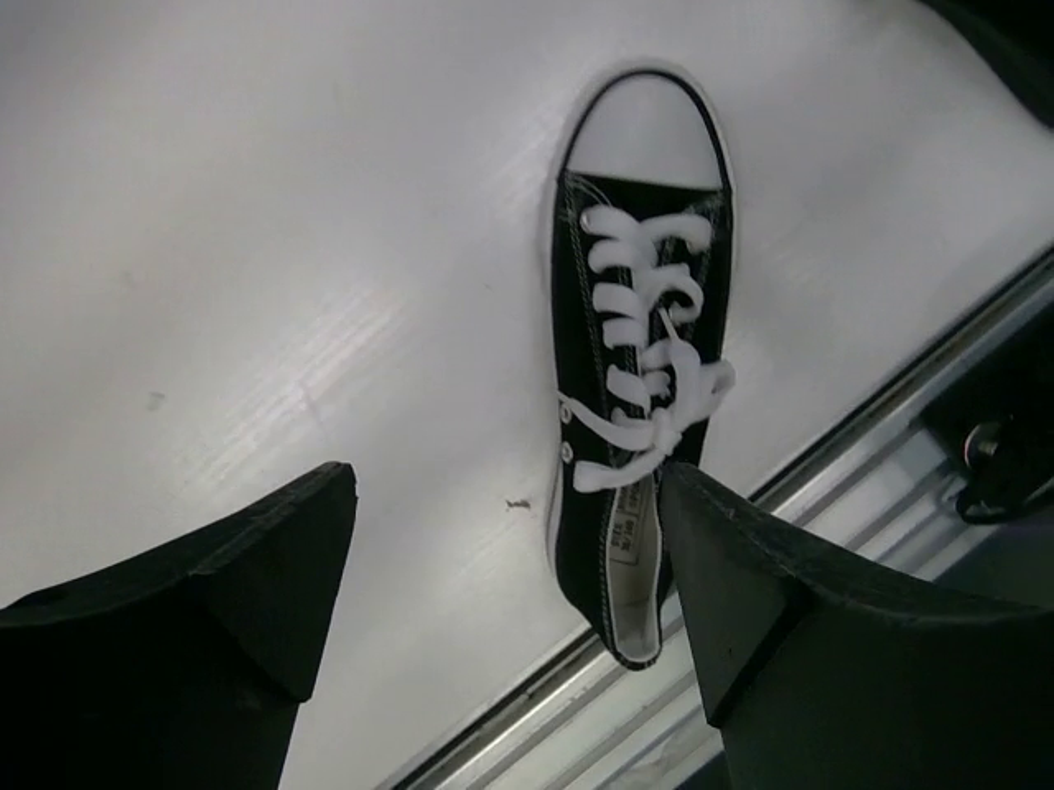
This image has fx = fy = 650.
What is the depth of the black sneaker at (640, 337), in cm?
26.6
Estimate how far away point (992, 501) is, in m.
0.327
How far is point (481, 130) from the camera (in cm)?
30.1
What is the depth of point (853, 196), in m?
0.313
